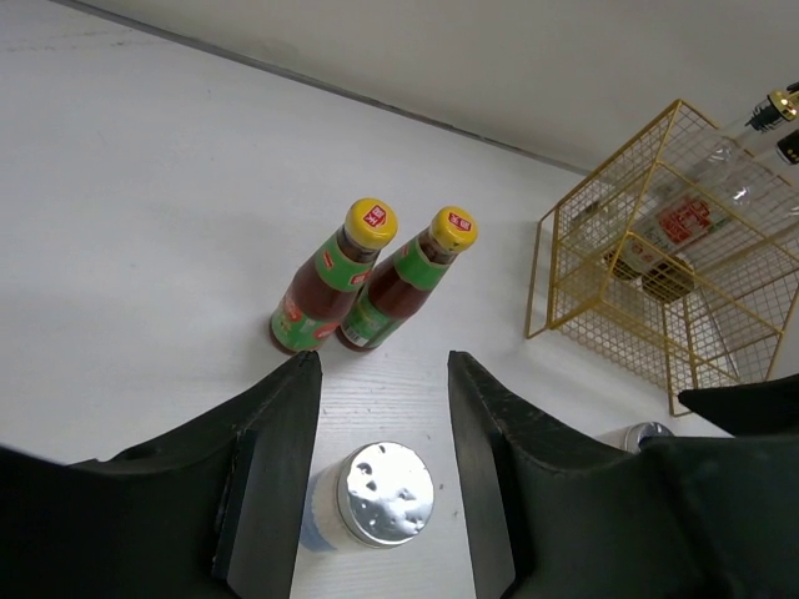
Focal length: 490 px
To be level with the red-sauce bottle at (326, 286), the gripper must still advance 15.2 cm.
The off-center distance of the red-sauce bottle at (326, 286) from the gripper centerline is 4.9 cm to the left.
